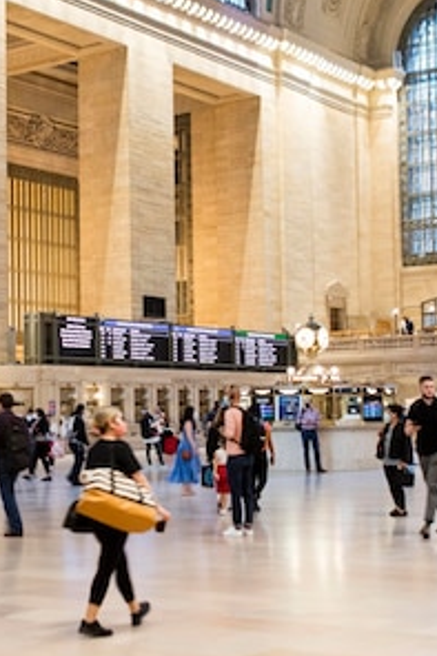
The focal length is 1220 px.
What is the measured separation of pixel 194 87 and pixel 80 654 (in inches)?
1265

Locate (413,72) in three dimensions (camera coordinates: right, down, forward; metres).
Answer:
(6.95, -9.16, 44.48)

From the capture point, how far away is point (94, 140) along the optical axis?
3272 cm

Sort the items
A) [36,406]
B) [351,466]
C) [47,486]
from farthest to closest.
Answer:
1. [36,406]
2. [351,466]
3. [47,486]

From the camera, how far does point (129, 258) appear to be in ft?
104

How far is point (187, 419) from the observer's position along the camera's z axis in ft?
53.9

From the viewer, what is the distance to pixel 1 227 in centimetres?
2779

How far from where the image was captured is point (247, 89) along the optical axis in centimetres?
3717

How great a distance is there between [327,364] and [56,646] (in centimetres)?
3032

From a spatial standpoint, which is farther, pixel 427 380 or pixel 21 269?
pixel 21 269

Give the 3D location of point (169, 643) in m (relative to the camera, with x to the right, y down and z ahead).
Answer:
(-0.24, 1.57, 6.01)

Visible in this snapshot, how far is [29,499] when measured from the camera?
50.2 ft

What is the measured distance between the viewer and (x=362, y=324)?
1673 inches

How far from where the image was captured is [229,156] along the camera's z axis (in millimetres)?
38394

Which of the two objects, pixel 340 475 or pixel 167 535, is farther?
pixel 340 475

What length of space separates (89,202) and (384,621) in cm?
2682

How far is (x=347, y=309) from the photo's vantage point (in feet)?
138

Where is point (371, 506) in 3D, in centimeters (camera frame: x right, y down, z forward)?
(172, 202, 1385)

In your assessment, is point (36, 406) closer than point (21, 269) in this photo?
Yes

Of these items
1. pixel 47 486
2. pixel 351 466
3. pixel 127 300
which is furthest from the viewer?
pixel 127 300

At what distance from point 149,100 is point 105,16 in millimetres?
2595

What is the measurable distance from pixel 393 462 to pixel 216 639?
6498mm

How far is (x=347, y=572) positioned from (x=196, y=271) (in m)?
31.1
